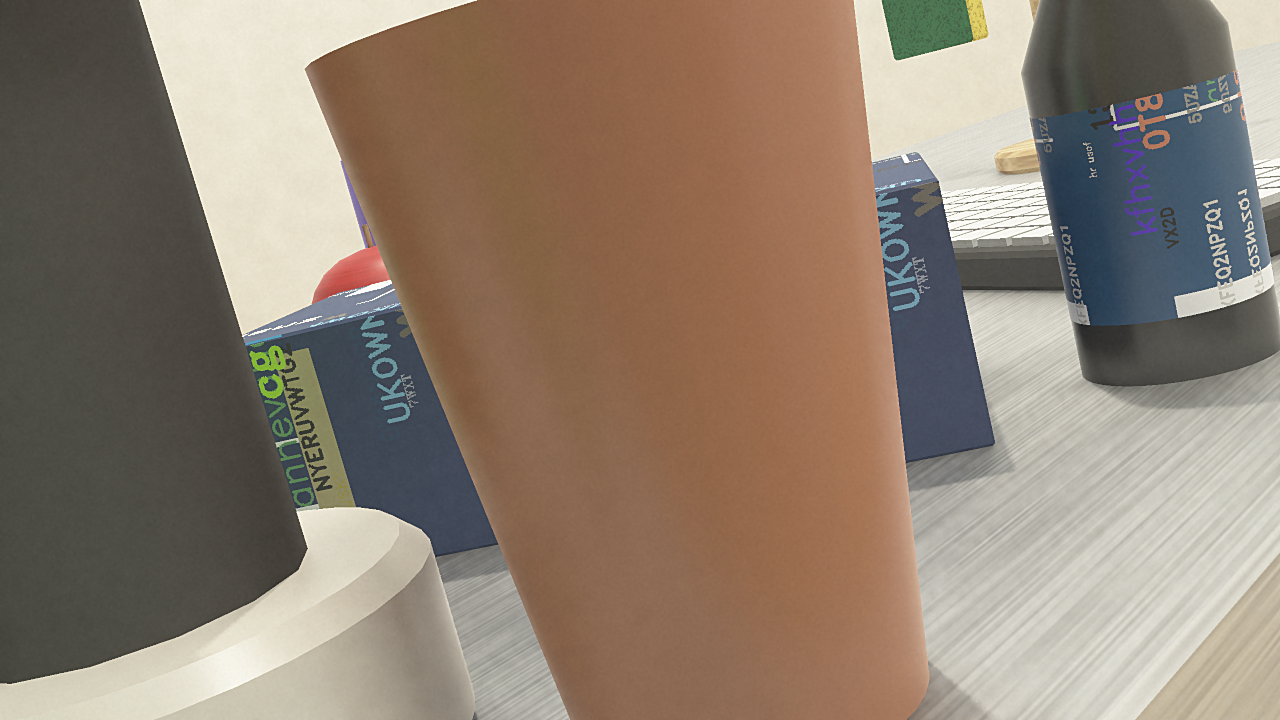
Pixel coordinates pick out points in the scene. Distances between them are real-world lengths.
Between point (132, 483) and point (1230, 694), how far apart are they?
15.9cm

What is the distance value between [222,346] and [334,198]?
3080 mm

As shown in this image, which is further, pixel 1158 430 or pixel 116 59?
pixel 1158 430

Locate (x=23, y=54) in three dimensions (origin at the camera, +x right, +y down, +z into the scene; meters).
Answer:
(-0.082, -0.040, 0.182)

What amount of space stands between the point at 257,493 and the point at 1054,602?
12.4cm

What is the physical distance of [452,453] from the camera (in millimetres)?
324

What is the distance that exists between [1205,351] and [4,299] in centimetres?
25.1

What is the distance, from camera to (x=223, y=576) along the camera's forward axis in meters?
0.198

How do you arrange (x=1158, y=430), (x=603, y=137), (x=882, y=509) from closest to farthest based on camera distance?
1. (x=603, y=137)
2. (x=882, y=509)
3. (x=1158, y=430)

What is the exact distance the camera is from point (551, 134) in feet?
0.518

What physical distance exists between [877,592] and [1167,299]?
16.3cm

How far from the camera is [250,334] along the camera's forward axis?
349 millimetres

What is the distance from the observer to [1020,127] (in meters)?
1.223

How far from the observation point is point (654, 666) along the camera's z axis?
178mm

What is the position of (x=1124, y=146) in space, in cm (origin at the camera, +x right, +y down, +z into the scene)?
(10.9, -4.8, 30.8)

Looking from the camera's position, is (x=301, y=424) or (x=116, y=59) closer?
(x=116, y=59)

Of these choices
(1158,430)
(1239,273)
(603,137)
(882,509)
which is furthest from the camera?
(1239,273)

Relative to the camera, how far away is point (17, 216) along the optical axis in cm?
18.2

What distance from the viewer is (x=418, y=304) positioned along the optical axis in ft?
0.586

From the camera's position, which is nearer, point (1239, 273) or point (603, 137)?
point (603, 137)

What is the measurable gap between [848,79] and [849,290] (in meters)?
0.027

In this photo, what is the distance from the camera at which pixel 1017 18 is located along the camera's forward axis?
3407 mm

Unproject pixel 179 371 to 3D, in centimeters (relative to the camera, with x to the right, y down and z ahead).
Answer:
(-6.5, 0.2, 19.5)
